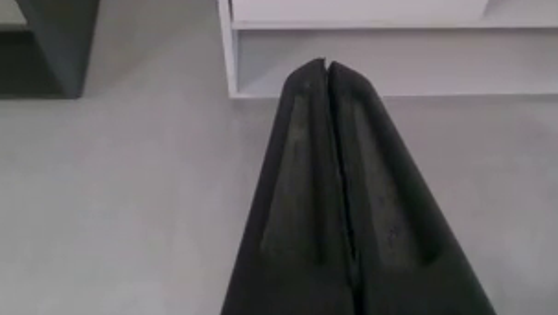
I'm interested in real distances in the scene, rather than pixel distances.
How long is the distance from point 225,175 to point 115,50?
0.195 m

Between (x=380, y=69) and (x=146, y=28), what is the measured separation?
26.2cm

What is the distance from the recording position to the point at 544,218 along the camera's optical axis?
581 millimetres

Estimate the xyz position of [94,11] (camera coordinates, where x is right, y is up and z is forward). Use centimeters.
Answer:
(-20.7, 16.3, 66.5)

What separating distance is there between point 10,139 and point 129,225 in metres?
0.157

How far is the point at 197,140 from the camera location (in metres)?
0.607

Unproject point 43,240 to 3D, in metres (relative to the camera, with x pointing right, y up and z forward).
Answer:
(-0.216, -0.075, 0.561)

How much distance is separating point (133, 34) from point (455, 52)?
0.348m

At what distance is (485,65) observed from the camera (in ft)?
2.039

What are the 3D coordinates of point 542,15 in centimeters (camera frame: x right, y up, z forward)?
(23.1, 12.5, 52.3)

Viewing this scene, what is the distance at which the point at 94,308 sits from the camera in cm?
53.5

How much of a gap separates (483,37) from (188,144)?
12.81 inches

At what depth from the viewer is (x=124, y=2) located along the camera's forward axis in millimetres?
681

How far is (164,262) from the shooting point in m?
0.553

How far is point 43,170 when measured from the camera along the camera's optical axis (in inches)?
23.20

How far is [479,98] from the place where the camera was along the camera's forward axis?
64.0 centimetres

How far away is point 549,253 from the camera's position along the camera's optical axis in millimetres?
565

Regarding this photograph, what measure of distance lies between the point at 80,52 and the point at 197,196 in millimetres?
195
